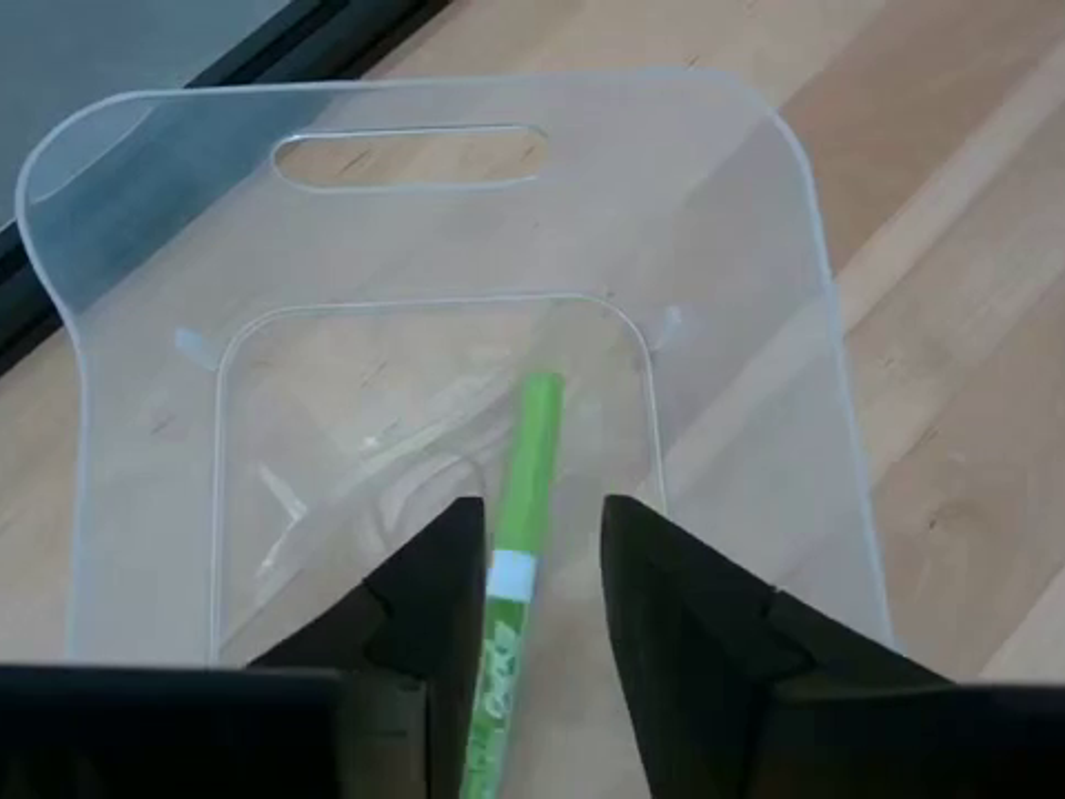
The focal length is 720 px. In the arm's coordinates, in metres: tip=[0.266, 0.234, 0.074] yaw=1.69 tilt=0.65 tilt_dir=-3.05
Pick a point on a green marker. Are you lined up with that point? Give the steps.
Green marker: at (522, 522)
Where the gripper would land if lowered straight down: (506, 563)
Error right in the image: about 0.004 m
Error up in the image: about 0.011 m
Image right, in the arm's axes = (cos(yaw), sin(yaw)) = (cos(1.69), sin(1.69)) = (-0.119, 0.993)
Image up, in the arm's axes = (-sin(yaw), cos(yaw)) = (-0.993, -0.119)
Move = error right * image right + error up * image up = 0.004 * (-0.119, 0.993) + 0.011 * (-0.993, -0.119) = (-0.011, 0.003) m
Target = tip + move = (0.266, 0.234) + (-0.011, 0.003) = (0.255, 0.237) m
Length of the move = sqrt((-0.011)^2 + 0.003^2) = 0.011 m
Lined up (within 0.02 m)? 0.011 < 0.02, so yes
